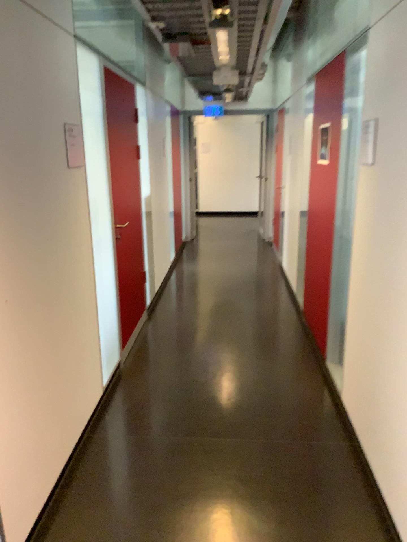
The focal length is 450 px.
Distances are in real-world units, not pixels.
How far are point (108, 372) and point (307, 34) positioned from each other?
3.87 meters

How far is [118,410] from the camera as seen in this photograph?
2781 millimetres

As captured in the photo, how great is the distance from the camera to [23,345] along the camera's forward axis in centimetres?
177

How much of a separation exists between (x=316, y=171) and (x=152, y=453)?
2512 mm

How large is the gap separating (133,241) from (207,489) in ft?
6.17

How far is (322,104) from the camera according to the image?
3.59 m

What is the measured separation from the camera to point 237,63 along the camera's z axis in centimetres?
372

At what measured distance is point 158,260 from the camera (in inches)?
190

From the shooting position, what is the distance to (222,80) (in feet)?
15.2

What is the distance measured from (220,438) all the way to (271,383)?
71cm

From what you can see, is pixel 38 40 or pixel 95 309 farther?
pixel 95 309

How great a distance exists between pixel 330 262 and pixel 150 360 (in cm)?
154

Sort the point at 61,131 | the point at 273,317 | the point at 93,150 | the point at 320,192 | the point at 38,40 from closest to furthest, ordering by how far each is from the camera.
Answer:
the point at 38,40 < the point at 61,131 < the point at 93,150 < the point at 320,192 < the point at 273,317

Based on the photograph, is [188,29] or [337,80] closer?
[188,29]

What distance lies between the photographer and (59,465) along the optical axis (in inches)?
82.0

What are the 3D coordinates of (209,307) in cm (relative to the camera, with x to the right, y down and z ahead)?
(7, 43, 462)

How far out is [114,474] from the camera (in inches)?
88.8

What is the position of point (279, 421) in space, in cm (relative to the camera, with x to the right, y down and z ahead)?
(46, 93, 267)

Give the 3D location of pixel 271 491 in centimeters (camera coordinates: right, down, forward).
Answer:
(33, 108, 213)

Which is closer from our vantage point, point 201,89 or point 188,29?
point 188,29

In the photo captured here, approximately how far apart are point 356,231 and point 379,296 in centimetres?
37

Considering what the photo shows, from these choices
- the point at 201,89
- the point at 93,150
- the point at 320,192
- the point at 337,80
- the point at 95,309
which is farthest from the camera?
the point at 201,89

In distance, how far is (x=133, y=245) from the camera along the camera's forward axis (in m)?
3.44
